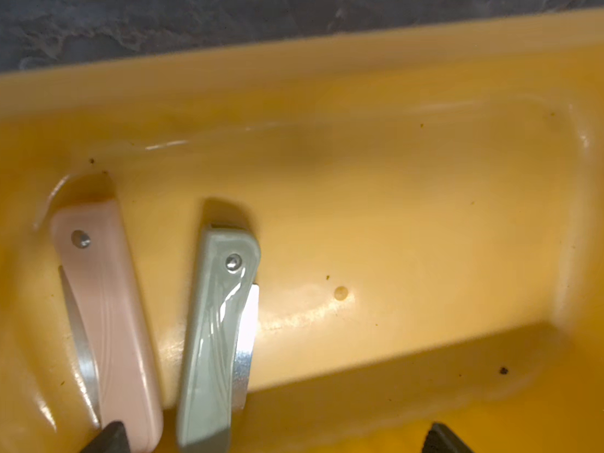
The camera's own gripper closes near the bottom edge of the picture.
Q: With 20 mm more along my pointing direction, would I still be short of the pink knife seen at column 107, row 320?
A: Yes.
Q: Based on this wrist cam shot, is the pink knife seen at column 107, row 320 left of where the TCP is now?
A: Yes.
